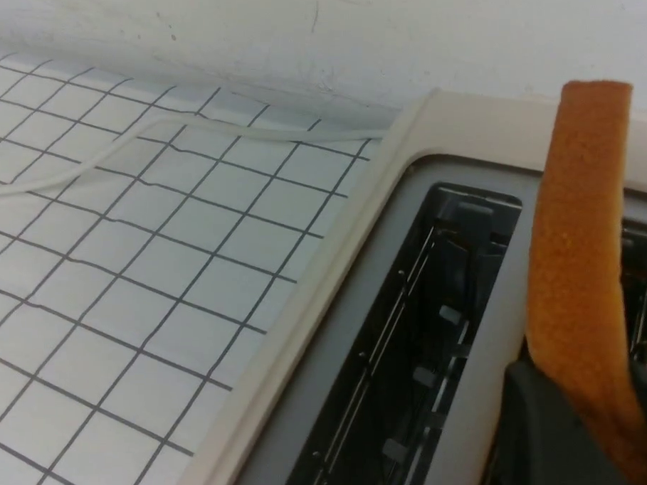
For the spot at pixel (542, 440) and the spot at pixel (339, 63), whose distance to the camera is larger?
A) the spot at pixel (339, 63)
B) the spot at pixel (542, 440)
A) the spot at pixel (339, 63)
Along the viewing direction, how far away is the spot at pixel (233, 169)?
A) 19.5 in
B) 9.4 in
A) 19.5 in
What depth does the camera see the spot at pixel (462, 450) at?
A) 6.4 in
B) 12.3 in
A) 6.4 in
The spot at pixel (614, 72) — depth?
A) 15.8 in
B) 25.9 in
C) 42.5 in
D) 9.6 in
A) 15.8 in
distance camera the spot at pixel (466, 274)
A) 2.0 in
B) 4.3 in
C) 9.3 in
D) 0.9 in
C) 9.3 in
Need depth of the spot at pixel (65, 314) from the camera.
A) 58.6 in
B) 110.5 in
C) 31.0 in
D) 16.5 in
D) 16.5 in
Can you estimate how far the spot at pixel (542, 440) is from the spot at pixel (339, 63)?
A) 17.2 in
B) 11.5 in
A) 17.2 in
